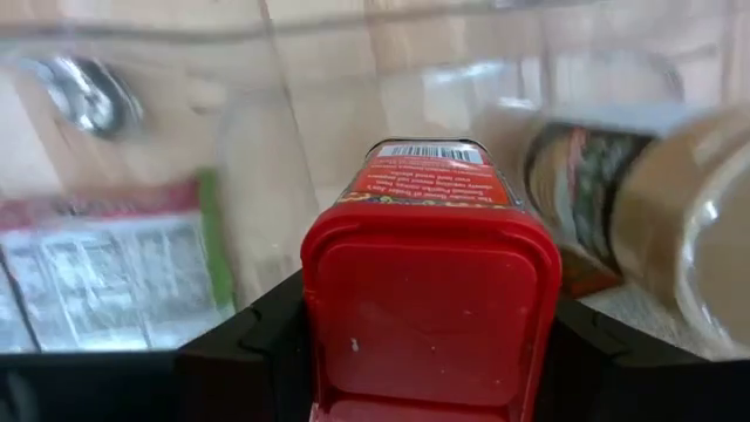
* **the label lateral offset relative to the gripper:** Right 5.6 centimeters
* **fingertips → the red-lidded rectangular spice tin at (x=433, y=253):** 4.5 centimeters
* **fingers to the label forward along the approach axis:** 0.8 centimeters
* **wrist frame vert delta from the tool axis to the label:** Up 2.5 centimeters
